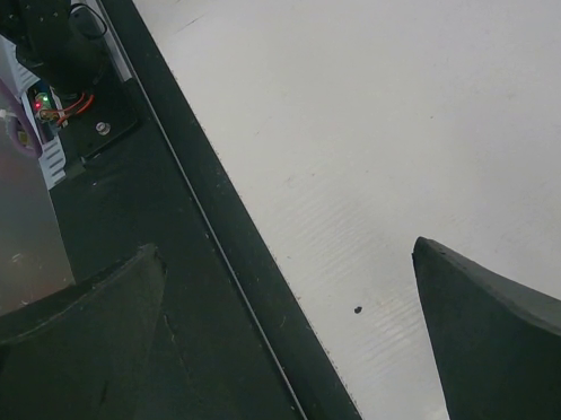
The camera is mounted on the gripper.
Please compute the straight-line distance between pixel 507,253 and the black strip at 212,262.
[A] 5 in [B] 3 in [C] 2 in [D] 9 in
D

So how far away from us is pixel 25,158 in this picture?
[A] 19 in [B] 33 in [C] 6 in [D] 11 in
A

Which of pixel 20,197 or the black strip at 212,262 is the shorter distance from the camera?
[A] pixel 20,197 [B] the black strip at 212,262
B

